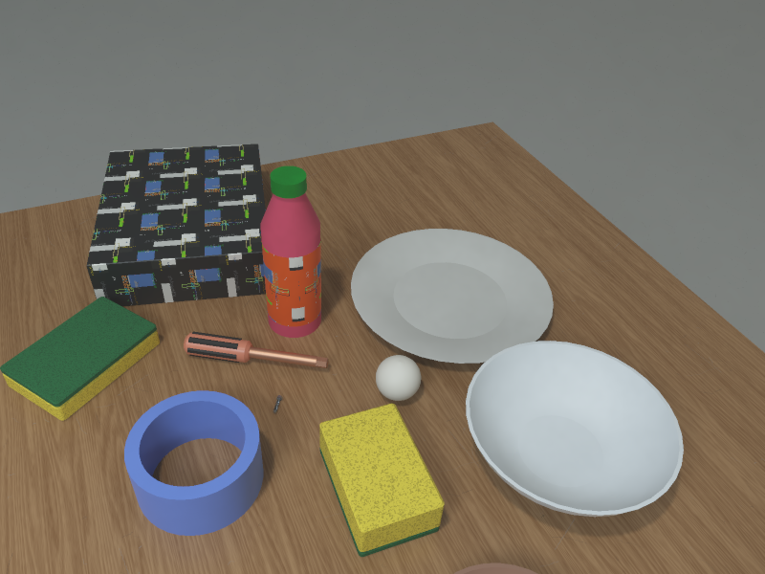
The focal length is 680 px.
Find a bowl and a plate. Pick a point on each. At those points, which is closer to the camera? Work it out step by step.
Bowl: at (574, 429), depth ≈ 58.2 cm
Plate: at (450, 295), depth ≈ 70.4 cm
Depths: 58.2 < 70.4
Answer: bowl
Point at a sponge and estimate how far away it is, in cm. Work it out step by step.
Position in the image: (380, 479)
Edge pixels: (358, 412), (406, 541)
Apparent size = sqrt((406 - 358)^2 + (541 - 412)^2) = 138 px
Physical size ≈ 10.3 cm
Depth = focal length * physical size / apparent size = 680 * 10.3 / 138 = 50.8 cm
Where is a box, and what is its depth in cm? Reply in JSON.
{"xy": [179, 226], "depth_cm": 68.4}
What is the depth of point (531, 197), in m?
0.86
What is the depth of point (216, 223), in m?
0.69
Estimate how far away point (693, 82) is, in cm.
332.4
